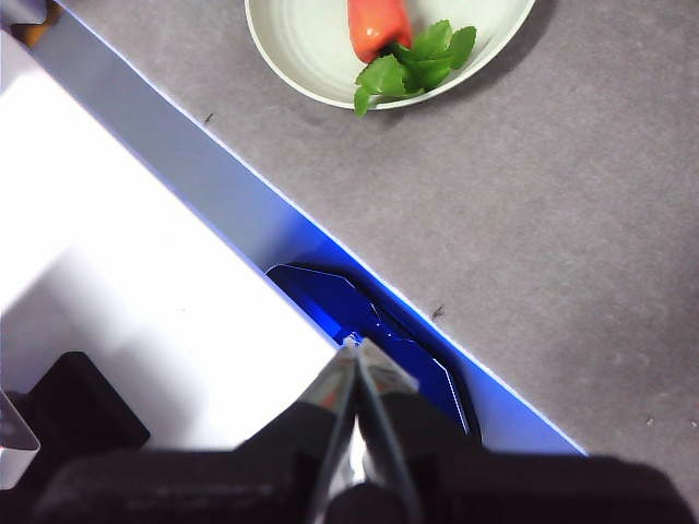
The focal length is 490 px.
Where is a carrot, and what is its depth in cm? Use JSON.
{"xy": [379, 22], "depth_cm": 29.8}
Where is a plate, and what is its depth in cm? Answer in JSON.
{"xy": [299, 35], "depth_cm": 35.5}
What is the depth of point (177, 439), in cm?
33.2
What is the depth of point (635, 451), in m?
0.267
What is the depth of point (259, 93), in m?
0.355
